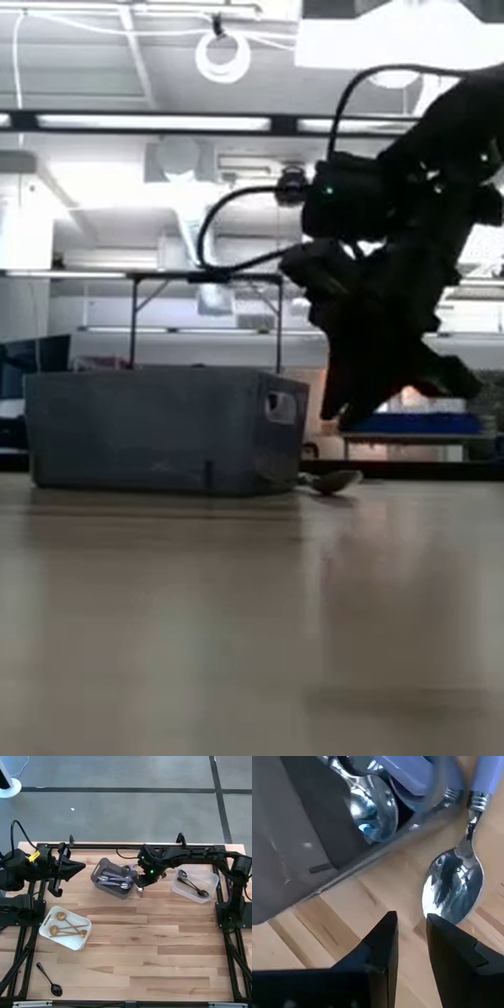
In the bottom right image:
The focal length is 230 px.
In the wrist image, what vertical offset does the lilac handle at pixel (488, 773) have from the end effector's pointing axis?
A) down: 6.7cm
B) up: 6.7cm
B)
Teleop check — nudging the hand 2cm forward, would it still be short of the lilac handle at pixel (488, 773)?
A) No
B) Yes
B)
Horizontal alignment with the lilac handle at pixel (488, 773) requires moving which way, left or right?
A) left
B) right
B)
